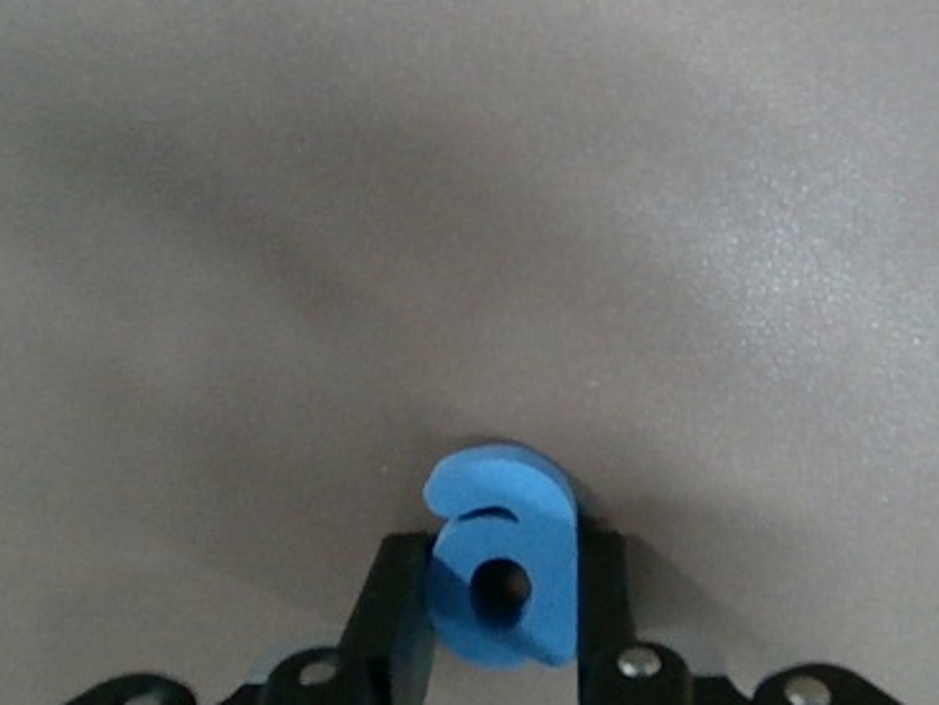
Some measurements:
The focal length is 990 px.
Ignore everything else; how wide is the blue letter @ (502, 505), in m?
0.022 m

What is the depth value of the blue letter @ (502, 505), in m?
0.148 m

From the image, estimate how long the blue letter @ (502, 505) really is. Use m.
0.034 m

